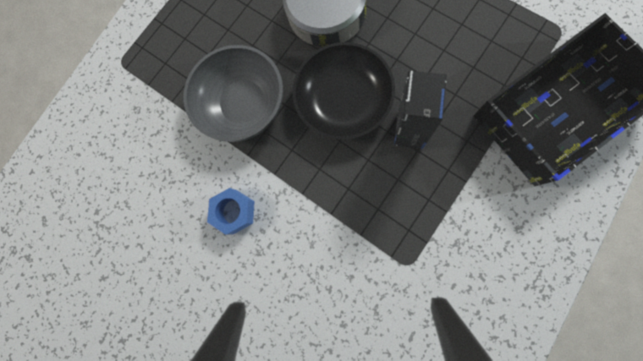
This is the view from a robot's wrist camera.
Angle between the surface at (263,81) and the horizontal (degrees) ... 32
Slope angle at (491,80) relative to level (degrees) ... 0
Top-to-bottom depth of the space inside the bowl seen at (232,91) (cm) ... 2.8
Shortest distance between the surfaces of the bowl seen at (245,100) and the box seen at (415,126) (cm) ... 11.3
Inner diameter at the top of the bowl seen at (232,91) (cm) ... 9.3
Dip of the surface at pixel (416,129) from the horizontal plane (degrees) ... 90
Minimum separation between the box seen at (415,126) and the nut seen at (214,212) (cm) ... 15.0
